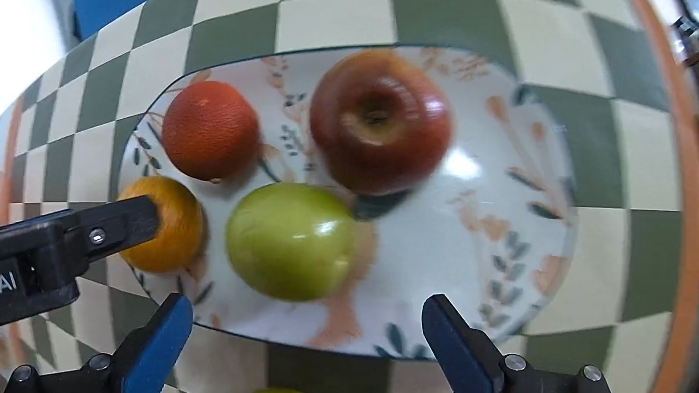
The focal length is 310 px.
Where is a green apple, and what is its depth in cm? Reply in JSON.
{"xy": [289, 234], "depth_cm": 12.2}
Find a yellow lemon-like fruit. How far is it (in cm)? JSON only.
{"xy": [178, 238], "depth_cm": 15.4}
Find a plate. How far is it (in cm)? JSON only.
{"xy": [485, 234], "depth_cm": 14.0}
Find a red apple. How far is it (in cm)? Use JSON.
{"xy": [379, 116], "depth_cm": 10.5}
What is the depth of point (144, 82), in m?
0.226
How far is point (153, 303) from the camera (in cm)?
21.2
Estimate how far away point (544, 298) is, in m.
0.110
